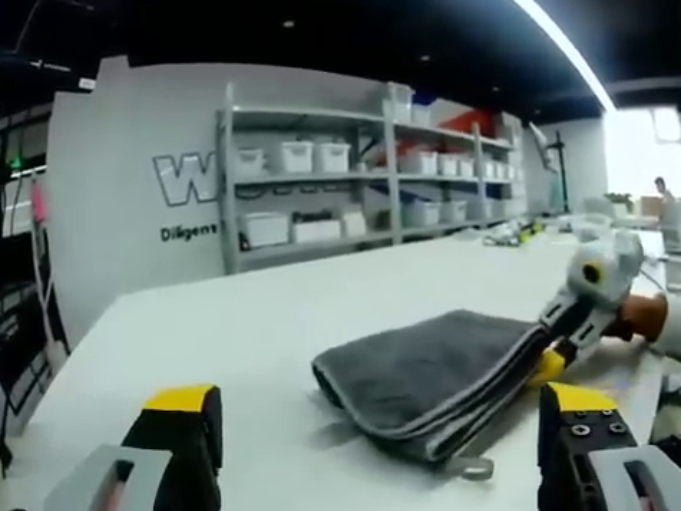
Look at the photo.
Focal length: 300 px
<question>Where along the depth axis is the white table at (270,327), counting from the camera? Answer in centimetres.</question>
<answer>~53.3 cm.</answer>
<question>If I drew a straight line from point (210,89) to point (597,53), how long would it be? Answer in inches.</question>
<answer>~179.1 in.</answer>
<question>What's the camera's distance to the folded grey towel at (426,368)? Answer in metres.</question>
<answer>~0.237 m.</answer>
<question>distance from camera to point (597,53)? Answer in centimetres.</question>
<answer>~212.1 cm.</answer>
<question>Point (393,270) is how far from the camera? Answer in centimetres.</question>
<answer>~92.3 cm.</answer>
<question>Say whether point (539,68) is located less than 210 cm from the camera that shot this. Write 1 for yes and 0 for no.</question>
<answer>0</answer>
